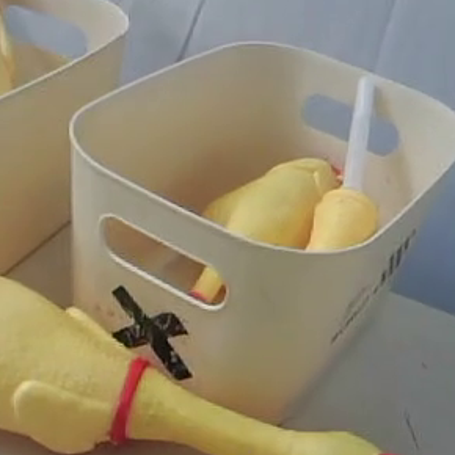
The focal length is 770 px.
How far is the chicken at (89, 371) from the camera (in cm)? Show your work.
Actual size ≈ 7.1 cm
Endpoints: (72, 454), (99, 326)
Size in the image = sqrt((99 - 72)^2 + (454 - 326)^2) = 131 px
Depth = focal length * actual size / size in the image = 770 * 7.1 / 131 = 41.7 cm
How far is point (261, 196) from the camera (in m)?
0.502
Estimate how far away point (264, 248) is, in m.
0.349
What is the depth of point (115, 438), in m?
0.395
